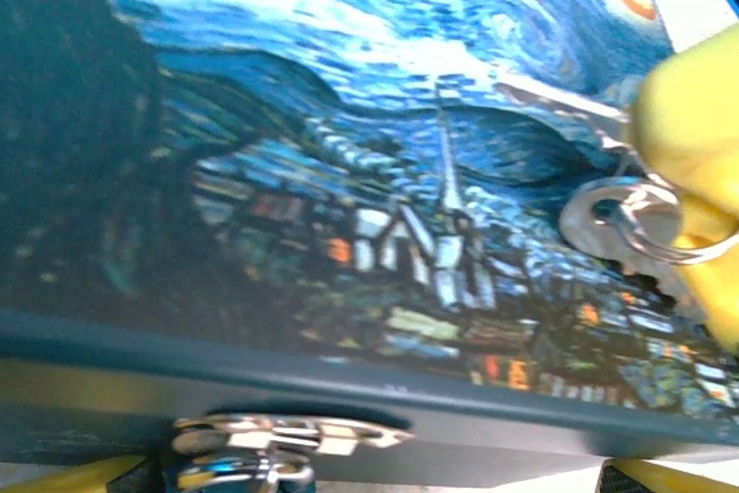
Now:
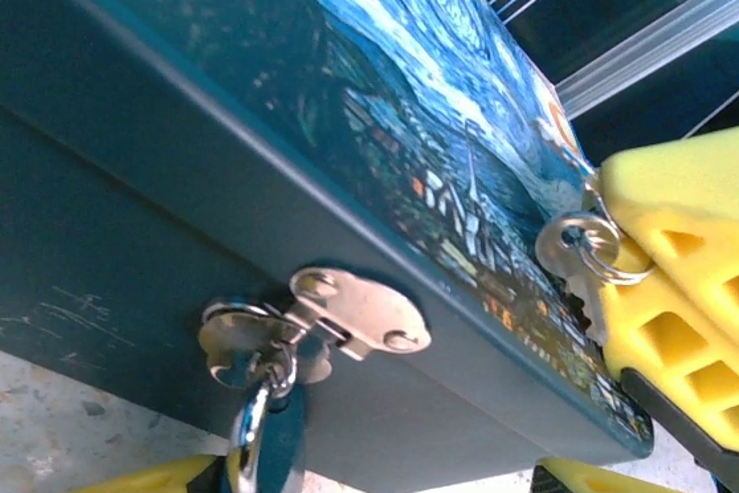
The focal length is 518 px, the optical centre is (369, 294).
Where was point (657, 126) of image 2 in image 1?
out of view
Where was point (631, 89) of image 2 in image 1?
out of view
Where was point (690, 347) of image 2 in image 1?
out of view
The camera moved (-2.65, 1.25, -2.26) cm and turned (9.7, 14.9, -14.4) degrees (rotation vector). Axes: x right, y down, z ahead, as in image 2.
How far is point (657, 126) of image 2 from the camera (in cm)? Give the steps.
In image 1: out of view, so can't triangulate
Depth ~ 63.7 cm
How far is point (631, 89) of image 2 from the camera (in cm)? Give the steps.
In image 1: out of view, so can't triangulate
Depth ~ 66.2 cm
